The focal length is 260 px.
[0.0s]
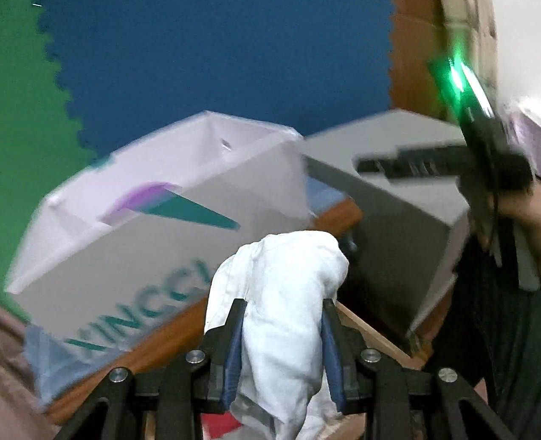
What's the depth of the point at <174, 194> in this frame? ~172 mm.
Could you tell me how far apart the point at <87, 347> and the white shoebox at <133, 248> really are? ~112 mm.
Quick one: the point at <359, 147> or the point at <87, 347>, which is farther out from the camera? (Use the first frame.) The point at <359, 147>.
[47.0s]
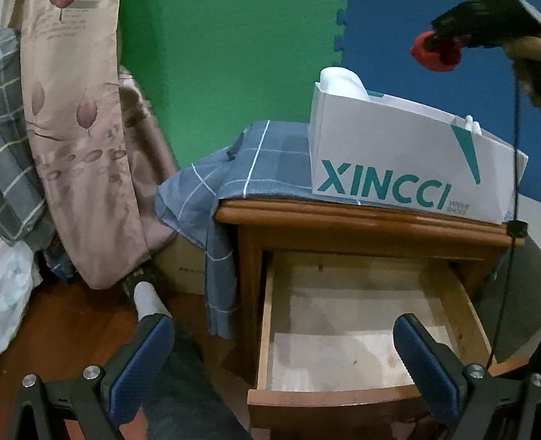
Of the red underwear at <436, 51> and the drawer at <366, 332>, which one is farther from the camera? The drawer.
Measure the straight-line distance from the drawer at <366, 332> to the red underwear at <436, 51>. ~436 mm.
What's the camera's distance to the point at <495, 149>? ~213 mm.
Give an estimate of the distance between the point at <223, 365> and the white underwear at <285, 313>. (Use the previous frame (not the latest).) ~38 mm.
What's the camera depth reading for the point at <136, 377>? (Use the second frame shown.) ~70 mm.
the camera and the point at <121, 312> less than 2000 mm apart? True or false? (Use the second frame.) True.
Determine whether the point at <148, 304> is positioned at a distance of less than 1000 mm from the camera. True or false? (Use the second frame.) True.
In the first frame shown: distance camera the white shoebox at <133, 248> ~164 mm.
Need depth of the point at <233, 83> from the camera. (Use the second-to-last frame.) ~523 mm.
